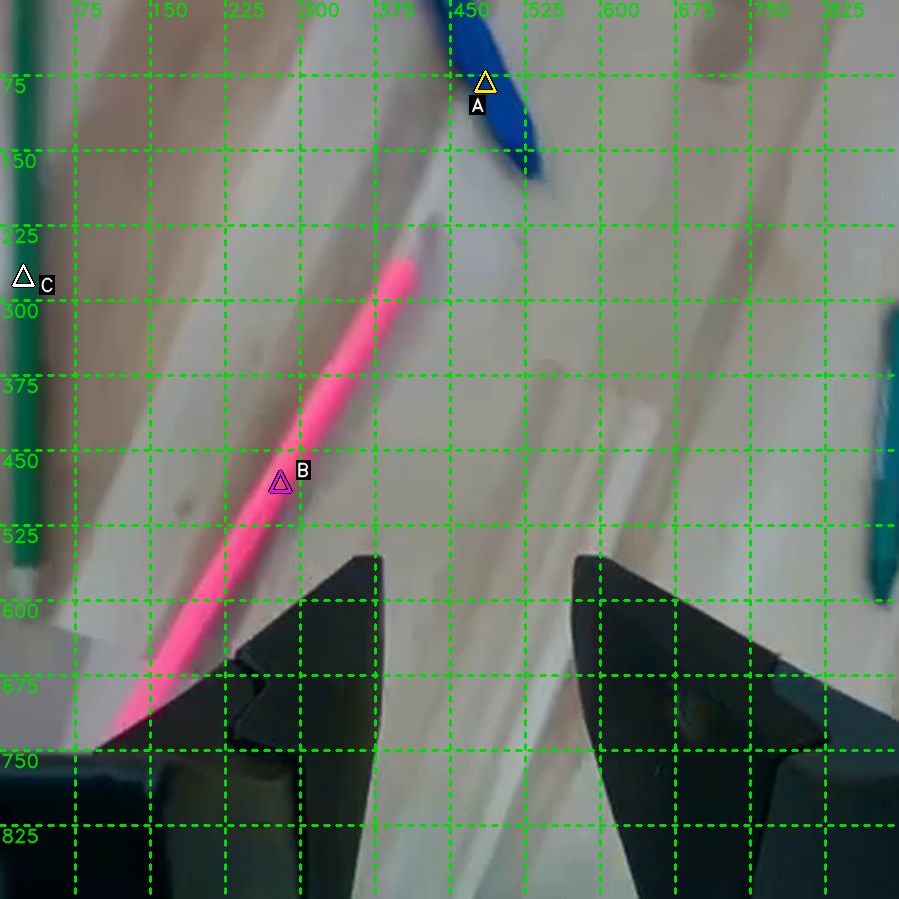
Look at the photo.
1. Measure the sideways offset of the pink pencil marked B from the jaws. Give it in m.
0.046 m left to line up with the pink pencil marked B.
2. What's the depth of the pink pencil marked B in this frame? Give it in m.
The depth is 0.212 m.
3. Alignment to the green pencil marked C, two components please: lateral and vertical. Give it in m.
Just 0.110 m left and 0.029 m up.
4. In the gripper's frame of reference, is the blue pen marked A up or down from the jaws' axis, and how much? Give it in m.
Should be 0.076 m up.
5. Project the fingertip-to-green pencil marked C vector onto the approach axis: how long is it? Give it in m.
Roughly 0.110 m.
